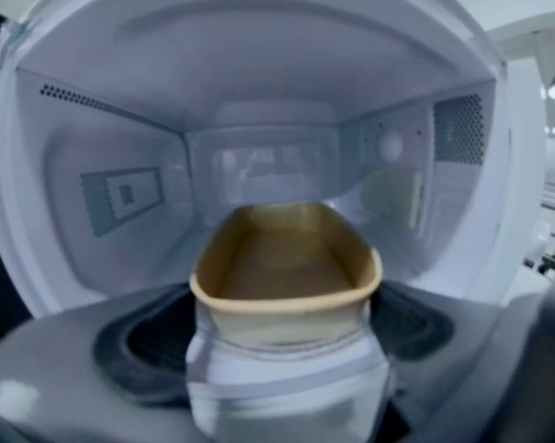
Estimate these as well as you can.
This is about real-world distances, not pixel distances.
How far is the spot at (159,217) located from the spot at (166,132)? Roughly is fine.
Approximately 5in
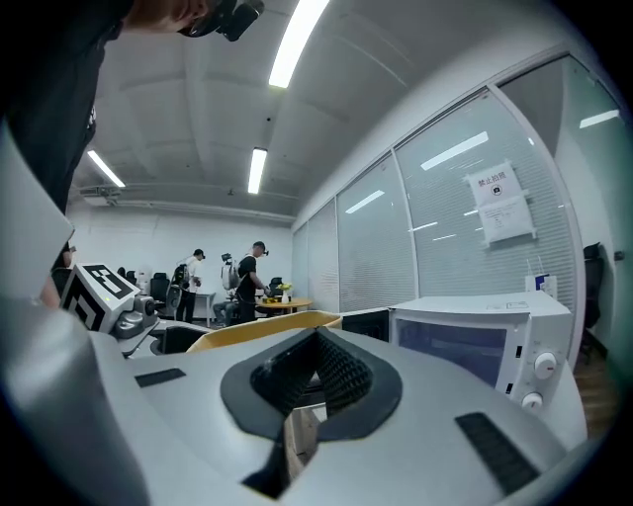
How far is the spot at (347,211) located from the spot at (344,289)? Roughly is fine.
Approximately 38in
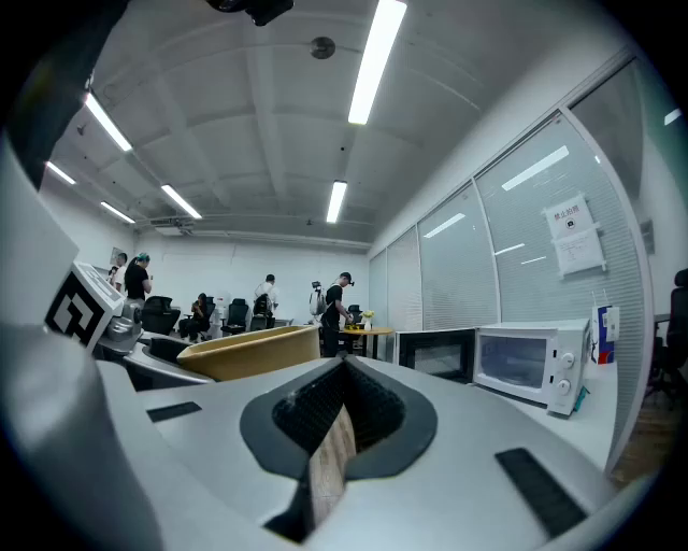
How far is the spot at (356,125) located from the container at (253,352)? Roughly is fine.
Approximately 113in
